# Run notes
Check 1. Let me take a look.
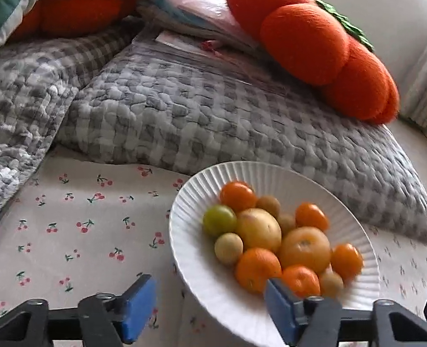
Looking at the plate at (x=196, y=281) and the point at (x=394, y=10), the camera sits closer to the plate at (x=196, y=281).
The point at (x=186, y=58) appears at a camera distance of 18 in.
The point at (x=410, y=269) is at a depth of 14 in.
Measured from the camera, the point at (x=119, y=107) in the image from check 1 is 13 in away.
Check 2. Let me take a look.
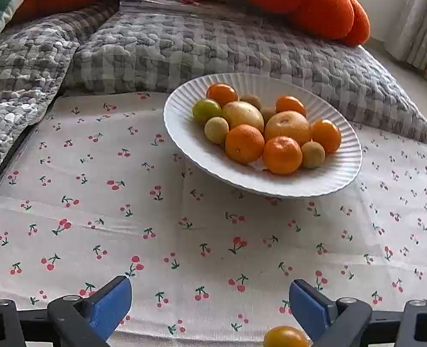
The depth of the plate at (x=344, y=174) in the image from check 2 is 11 in.
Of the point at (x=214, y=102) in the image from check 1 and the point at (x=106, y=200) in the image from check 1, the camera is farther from the point at (x=214, y=102) in the image from check 1.
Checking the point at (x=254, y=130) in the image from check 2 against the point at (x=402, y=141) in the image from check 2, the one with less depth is the point at (x=254, y=130) in the image from check 2.
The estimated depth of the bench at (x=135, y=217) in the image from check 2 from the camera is 11 in.
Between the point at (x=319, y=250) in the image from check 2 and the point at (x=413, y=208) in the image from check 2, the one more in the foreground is the point at (x=319, y=250) in the image from check 2.
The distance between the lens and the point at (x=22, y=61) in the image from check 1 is 13 in.
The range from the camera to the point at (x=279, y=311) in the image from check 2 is 9 in.
